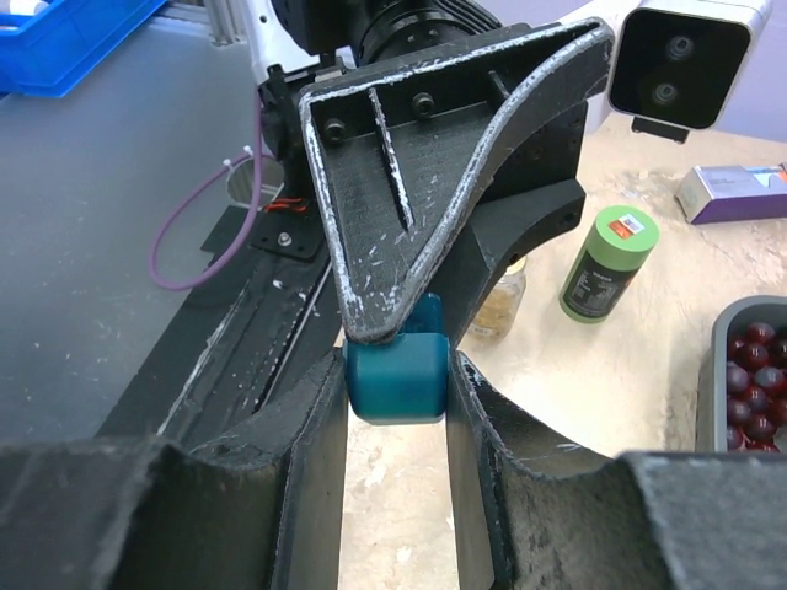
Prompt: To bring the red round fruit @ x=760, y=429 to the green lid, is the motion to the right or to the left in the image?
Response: left

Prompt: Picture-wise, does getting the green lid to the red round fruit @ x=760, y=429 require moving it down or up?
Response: down

